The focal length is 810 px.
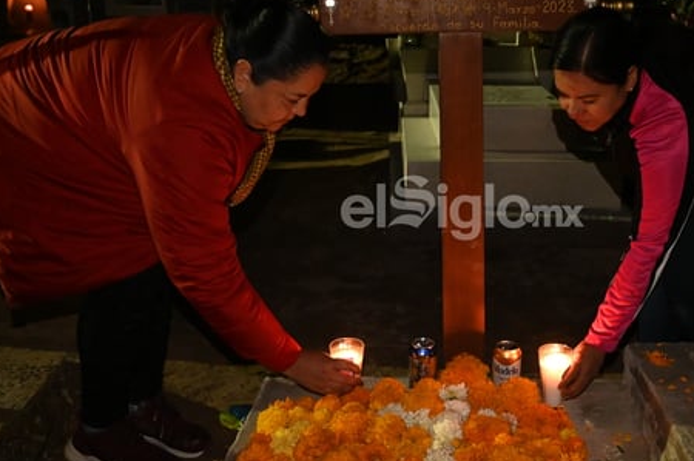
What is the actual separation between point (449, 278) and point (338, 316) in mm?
1630

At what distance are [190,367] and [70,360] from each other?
591mm

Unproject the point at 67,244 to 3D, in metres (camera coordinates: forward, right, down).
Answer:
(2.85, -0.93, 0.04)

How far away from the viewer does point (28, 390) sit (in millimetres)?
4152

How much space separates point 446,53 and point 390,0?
1.06 feet

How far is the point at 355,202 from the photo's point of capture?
7165mm

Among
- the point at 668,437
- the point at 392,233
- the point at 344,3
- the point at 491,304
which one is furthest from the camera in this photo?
the point at 392,233

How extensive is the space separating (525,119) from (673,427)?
473 centimetres

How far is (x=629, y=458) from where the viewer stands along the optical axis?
8.87 ft

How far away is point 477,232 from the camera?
135 inches

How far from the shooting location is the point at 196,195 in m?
2.47

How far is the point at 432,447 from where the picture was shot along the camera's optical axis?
264 centimetres

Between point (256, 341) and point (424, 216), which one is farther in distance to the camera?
point (424, 216)

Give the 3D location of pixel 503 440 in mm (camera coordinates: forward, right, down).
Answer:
(2533, 491, 654)

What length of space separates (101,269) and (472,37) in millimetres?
1686

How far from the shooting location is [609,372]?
162 inches

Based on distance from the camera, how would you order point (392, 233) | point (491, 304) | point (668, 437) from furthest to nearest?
point (392, 233) > point (491, 304) > point (668, 437)

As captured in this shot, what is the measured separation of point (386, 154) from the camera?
29.9ft

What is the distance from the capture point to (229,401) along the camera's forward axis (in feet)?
13.5

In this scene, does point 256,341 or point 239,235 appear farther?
point 239,235

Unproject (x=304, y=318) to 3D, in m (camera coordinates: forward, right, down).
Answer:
(5.03, -0.25, 0.53)

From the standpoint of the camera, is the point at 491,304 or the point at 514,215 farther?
the point at 514,215

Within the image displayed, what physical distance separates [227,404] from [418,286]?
1.75 meters
